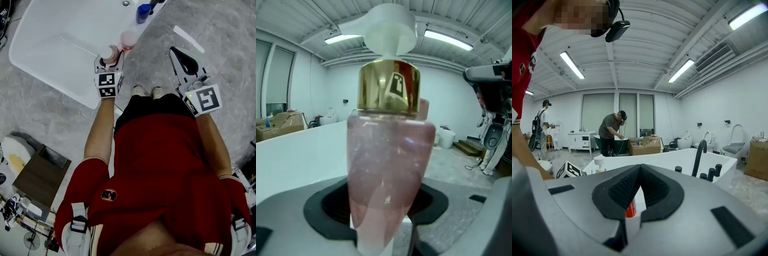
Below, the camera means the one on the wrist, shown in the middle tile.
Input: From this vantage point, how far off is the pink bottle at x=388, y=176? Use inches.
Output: Close to 2.4 in.
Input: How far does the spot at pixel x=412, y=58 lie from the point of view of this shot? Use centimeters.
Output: It's 229.7 cm away.
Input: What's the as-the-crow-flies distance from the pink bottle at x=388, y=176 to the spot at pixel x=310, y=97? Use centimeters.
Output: About 384.3 cm.
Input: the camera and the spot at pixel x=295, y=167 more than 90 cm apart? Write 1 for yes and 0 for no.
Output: 0
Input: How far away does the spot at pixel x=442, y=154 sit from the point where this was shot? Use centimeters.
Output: About 196.1 cm from the camera.
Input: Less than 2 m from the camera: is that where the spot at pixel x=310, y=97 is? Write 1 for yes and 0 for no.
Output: 0
